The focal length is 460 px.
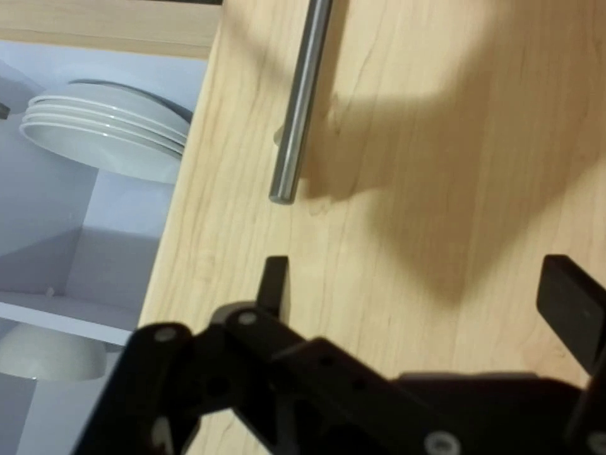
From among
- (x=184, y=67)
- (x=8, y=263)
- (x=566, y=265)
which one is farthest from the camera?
(x=8, y=263)

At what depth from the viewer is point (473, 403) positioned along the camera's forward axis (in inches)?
3.44

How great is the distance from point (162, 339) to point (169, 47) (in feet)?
1.531

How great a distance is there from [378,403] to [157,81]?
1.812 ft

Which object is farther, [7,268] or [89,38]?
[7,268]

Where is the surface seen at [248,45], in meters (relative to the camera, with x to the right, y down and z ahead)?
(-0.029, -0.098, 0.252)

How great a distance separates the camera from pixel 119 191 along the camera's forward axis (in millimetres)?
793

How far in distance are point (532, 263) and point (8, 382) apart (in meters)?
0.727

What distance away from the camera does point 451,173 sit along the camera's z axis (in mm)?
235

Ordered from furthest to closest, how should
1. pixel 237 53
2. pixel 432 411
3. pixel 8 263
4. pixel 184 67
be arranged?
pixel 8 263 → pixel 184 67 → pixel 237 53 → pixel 432 411

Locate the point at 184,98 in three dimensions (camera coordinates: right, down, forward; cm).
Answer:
(-14.8, -16.2, 59.2)

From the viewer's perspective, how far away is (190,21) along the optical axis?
0.508 meters

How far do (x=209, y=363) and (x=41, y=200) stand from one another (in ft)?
2.242

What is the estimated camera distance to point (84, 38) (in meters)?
0.522

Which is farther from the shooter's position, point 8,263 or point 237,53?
point 8,263

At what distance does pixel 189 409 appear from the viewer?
4.43 inches

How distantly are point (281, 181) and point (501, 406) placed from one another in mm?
137

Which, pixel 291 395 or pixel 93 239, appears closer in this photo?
pixel 291 395

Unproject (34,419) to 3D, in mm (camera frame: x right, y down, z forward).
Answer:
(-404, 290, 724)

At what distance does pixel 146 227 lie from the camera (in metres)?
0.778

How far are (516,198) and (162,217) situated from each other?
647mm

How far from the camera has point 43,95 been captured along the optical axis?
563 mm

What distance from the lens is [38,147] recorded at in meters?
0.670
